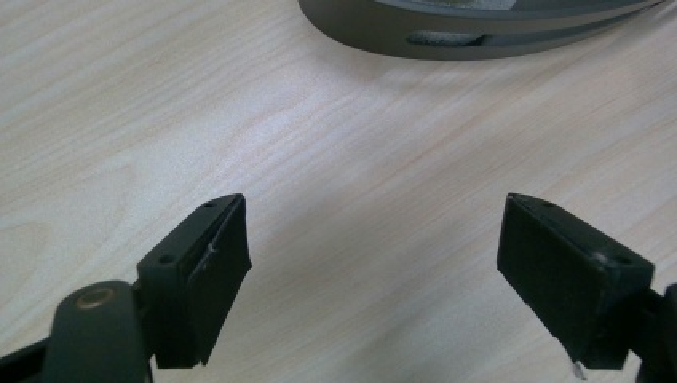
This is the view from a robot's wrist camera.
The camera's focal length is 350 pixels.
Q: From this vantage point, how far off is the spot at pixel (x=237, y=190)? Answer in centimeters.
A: It's about 14.9 cm away.
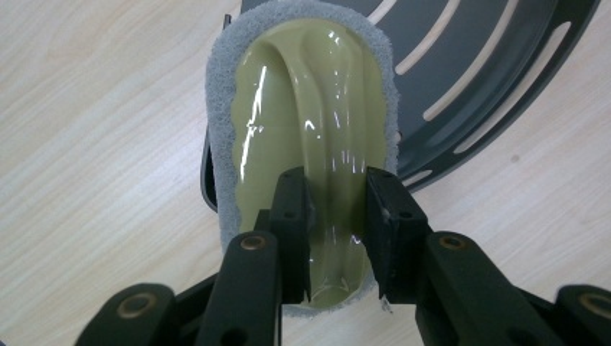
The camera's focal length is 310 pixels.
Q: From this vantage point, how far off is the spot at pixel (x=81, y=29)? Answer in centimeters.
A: It's about 21.3 cm away.
